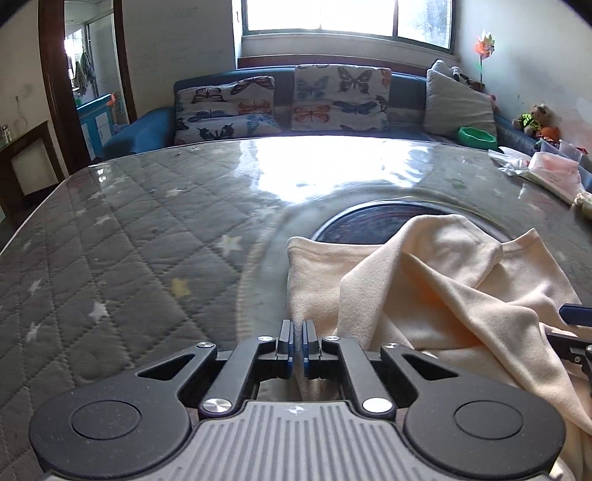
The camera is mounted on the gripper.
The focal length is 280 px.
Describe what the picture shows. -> A gripper reaches over a table with a grey, star-patterned quilted surface towards a crumpled cream cloth, with a blue sofa and cushions under a window behind.
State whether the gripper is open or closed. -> Closed, or very nearly so
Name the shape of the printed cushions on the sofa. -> Roughly square
Along the viewing direction, how far away is the spot at [380, 293], in mm? A rough figure will do. -> ~144 millimeters.
Compute the depth difference, the dark round inset at pixel [384, 224] minus the cream garment at pixel [436, 288]. (Unit: mm) A rough figure will do. -> ~103 millimeters.
